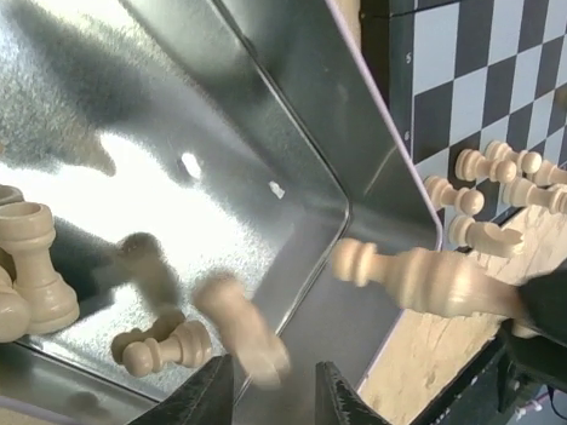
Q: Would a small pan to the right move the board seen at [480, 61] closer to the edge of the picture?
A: No.
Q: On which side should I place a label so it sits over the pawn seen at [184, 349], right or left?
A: Left.
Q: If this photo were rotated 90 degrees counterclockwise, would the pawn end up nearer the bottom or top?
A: Bottom.
